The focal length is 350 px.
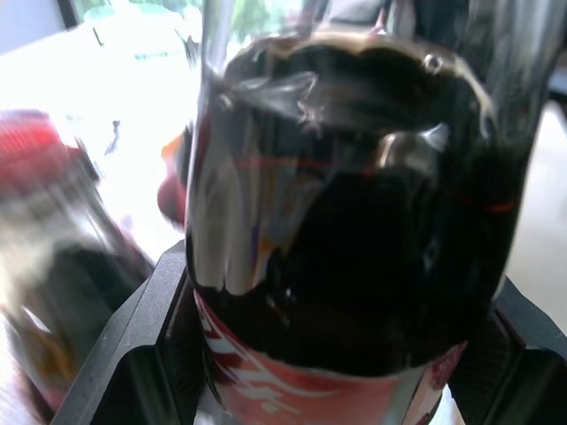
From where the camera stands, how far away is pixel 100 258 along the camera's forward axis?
0.097 meters

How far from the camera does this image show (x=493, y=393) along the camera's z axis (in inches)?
2.42

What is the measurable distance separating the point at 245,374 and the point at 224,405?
15 millimetres

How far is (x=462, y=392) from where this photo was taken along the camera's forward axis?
0.225ft

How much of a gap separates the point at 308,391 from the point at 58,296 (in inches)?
2.92

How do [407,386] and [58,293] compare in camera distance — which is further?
[58,293]

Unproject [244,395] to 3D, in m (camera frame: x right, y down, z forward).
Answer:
(-0.007, 0.032, 0.061)

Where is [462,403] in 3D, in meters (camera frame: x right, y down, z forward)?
(0.035, 0.037, 0.068)

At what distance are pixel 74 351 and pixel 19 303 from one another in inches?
0.82

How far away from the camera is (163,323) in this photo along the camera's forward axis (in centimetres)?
6.1

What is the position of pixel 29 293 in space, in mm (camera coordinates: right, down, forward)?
(-66, 21, 90)

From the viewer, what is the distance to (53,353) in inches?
3.95

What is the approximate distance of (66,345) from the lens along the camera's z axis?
9.9 centimetres

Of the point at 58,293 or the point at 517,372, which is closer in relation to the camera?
the point at 517,372

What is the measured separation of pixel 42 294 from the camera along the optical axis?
91 millimetres

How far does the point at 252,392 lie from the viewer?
6.0 centimetres

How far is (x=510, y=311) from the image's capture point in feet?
0.208

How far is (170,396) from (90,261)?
49 mm

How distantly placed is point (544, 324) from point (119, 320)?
0.250ft

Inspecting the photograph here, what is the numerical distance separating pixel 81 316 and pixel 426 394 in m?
0.089

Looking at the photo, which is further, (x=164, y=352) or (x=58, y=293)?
(x=58, y=293)
